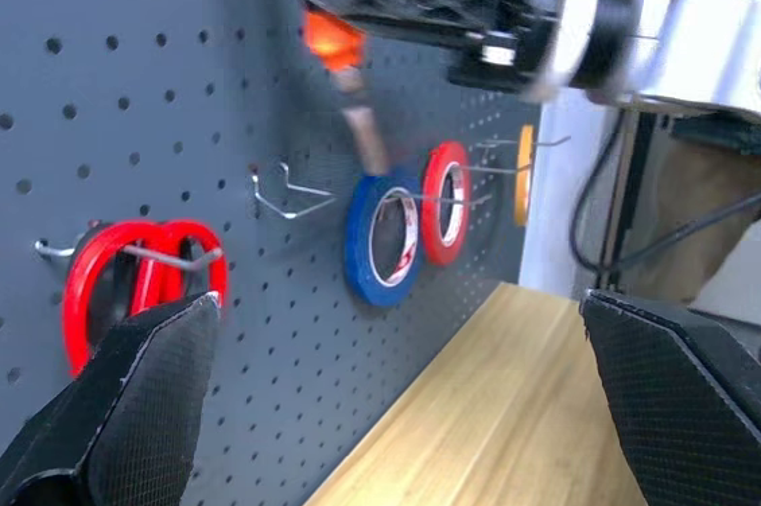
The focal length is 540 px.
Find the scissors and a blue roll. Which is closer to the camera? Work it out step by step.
Scissors: at (156, 283), depth ≈ 21.2 cm
Blue roll: at (384, 292), depth ≈ 42.3 cm
Depths: 21.2 < 42.3
Answer: scissors
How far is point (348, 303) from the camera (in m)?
0.410
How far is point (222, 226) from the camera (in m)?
0.283
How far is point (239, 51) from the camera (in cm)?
26.5
